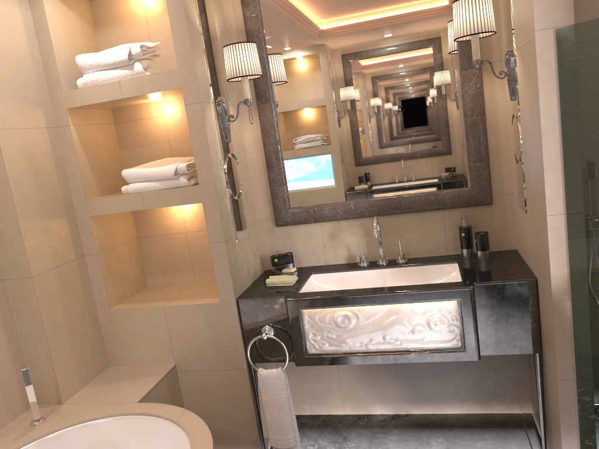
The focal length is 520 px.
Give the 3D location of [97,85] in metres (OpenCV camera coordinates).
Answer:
(-0.93, -0.64, 2.40)

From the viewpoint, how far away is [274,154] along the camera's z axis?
2.75 meters

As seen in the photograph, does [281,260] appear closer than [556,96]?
No

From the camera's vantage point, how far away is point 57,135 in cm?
250

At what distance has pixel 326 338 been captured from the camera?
93.6 inches

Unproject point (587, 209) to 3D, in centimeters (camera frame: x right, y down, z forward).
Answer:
(217, -12, 391)

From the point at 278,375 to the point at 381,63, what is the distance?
1.59 metres

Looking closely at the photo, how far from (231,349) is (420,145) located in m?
1.37

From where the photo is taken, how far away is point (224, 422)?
103 inches

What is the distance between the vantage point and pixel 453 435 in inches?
102

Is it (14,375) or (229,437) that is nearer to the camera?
(14,375)

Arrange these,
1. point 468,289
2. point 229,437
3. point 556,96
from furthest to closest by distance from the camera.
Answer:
point 229,437, point 468,289, point 556,96

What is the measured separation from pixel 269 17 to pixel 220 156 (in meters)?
0.78

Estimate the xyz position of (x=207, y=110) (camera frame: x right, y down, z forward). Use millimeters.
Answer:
(-420, -519, 2367)

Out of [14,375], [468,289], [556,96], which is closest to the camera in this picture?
[556,96]

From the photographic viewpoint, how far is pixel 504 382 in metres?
2.67

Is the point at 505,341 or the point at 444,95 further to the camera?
the point at 444,95

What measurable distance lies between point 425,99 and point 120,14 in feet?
5.36

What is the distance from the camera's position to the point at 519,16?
1.95 meters

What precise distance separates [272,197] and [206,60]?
79 cm

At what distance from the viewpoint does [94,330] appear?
262cm

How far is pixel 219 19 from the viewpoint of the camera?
2635 mm

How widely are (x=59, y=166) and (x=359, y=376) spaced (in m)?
1.89
